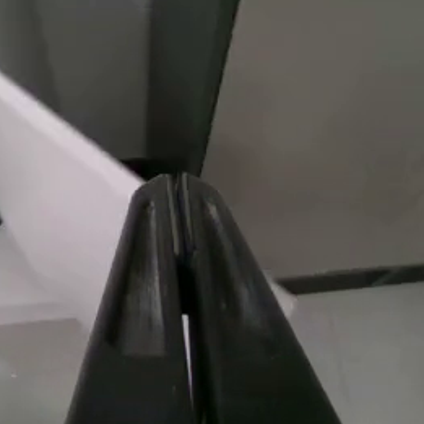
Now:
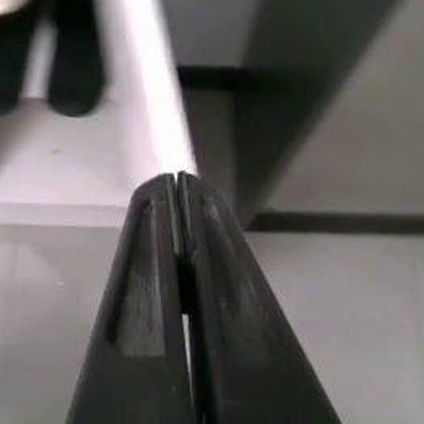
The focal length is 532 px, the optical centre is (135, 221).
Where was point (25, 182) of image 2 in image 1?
out of view
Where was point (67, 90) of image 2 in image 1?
out of view
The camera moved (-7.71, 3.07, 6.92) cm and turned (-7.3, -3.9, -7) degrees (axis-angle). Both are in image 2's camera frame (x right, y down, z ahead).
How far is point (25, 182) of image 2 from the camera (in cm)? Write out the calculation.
Match in image 1: out of view, so can't triangulate
Depth ≈ 86.0 cm
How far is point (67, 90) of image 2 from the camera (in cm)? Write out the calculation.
Match in image 1: out of view, so can't triangulate
Depth ≈ 64.6 cm
